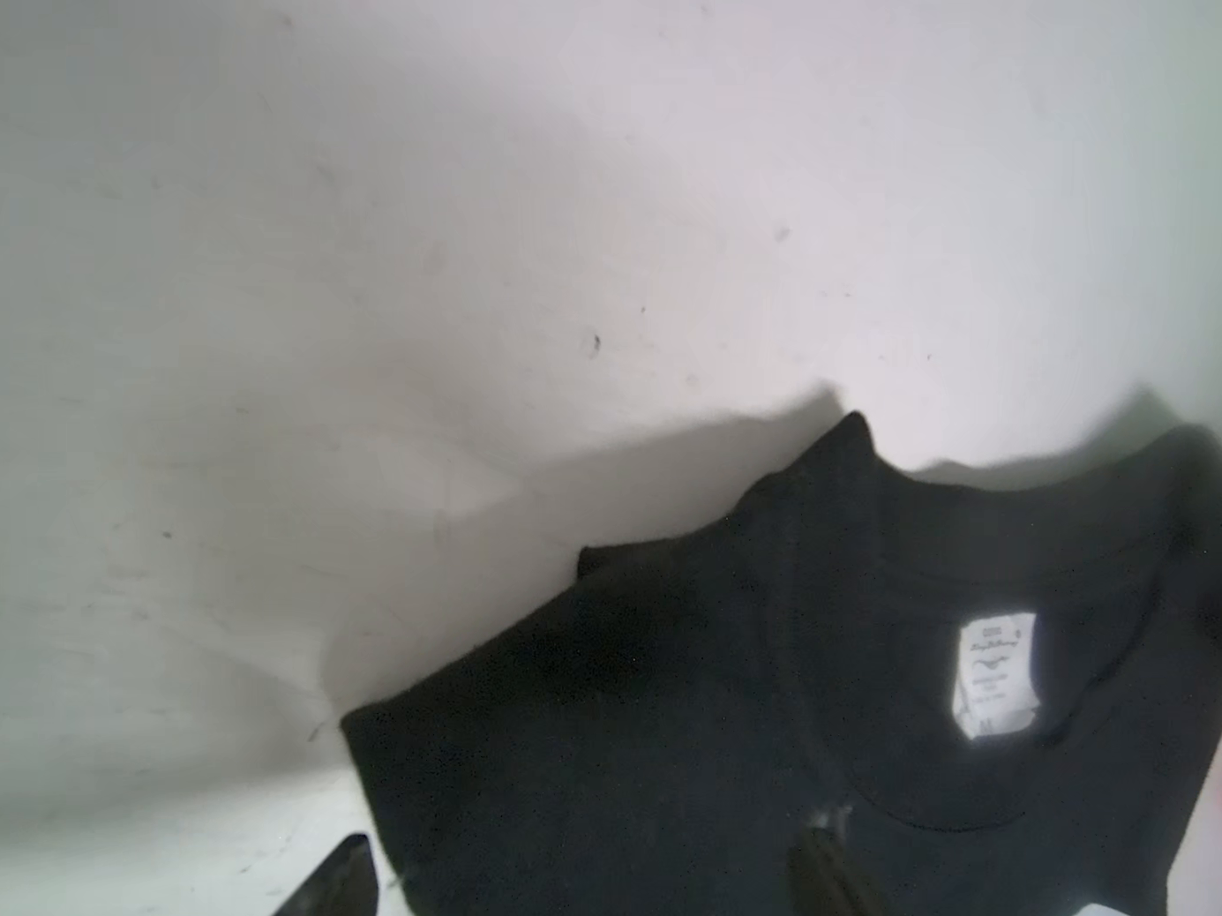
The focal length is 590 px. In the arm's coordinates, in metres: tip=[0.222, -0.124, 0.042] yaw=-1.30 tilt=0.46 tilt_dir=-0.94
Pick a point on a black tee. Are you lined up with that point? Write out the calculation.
Black tee: pixel (671, 733)
Where the gripper would land: (540, 761)
Gap right in the picture ≈ 0.029 m
Gap up in the picture ≈ -0.001 m
Picture right, in the arm's axes = (cos(yaw), sin(yaw)) = (cos(-1.30), sin(-1.30)) = (0.267, -0.964)
Picture up, in the arm's axes = (-sin(yaw), cos(yaw)) = (0.964, 0.267)
Move = gap right × picture right + gap up × picture up = 0.029 × (0.267, -0.964) + (-0.001) × (0.964, 0.267) = (0.007, -0.028) m
Target = tip + move = (0.222, -0.124) + (0.007, -0.028) = (0.229, -0.152) m
Length of the move = √(0.007² + (-0.028)²) = 0.029 m
Lined up (within 0.02 m)? 0.029 ≥ 0.02, so no
